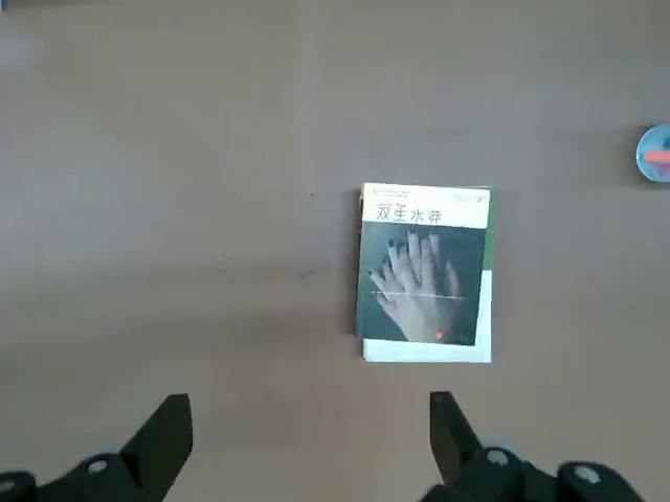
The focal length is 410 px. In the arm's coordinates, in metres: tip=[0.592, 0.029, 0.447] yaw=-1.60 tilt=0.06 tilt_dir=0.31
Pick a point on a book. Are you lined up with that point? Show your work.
Book: pixel (426, 235)
Going straight down, the gripper lands at: (337, 271)
Gap right in the picture ~ 0.120 m
Gap up in the picture ~ 0.052 m
Picture right, in the arm's axes = (cos(yaw), sin(yaw)) = (cos(-1.60), sin(-1.60)) = (-0.029, -1.000)
Picture up, in the arm's axes = (-sin(yaw), cos(yaw)) = (1.000, -0.029)
Move = gap right * picture right + gap up * picture up = 0.120 * (-0.029, -1.000) + 0.052 * (1.000, -0.029) = (0.049, -0.122) m
Target = tip + move = (0.592, 0.029) + (0.049, -0.122) = (0.641, -0.093) m
Length of the move = sqrt(0.049**2 + (-0.122)**2) = 0.131 m
Lined up (within 0.02 m)? 0.131 >= 0.02, so no
